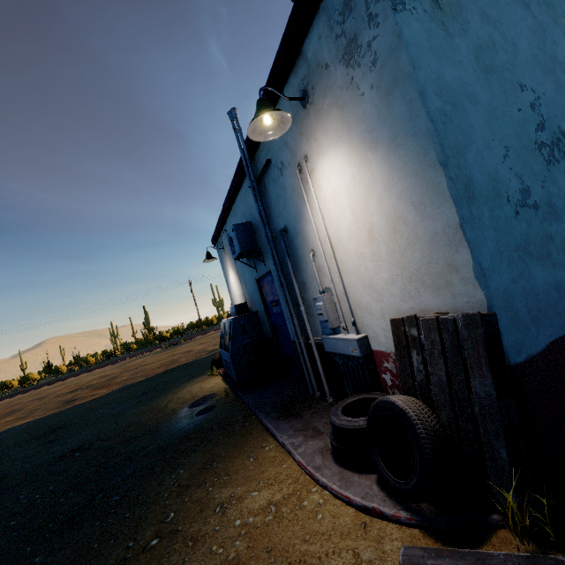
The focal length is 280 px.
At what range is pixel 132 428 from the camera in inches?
253

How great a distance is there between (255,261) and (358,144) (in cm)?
387

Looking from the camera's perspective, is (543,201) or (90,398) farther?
(90,398)

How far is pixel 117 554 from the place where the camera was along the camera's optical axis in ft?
8.32

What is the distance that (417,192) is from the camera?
81.0 inches

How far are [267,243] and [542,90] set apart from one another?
3.55 meters

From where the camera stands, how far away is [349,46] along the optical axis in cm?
229

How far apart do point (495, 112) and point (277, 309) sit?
438 centimetres

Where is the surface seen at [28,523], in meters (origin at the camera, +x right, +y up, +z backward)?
(-3.33, -3.16, -3.71)

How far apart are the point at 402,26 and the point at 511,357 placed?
2.29 meters

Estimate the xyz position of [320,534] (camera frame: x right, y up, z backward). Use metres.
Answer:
(0.28, -1.82, -2.04)

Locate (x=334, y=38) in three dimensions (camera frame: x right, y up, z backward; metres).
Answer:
(0.44, 2.09, -2.42)

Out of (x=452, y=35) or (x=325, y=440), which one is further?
(x=325, y=440)

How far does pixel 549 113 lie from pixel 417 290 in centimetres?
187

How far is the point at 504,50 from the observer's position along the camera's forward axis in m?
2.27

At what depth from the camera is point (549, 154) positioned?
2264mm

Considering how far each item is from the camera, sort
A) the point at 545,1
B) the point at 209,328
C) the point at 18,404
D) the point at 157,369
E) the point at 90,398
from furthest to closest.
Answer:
1. the point at 209,328
2. the point at 18,404
3. the point at 157,369
4. the point at 90,398
5. the point at 545,1

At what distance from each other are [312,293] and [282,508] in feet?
7.93

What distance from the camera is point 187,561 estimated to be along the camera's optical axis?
2.18 m

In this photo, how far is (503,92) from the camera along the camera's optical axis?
2.18 meters

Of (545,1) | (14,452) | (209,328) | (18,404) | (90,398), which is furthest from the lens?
(209,328)

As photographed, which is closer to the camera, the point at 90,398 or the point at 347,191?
the point at 347,191

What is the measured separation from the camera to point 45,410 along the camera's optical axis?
13891 mm
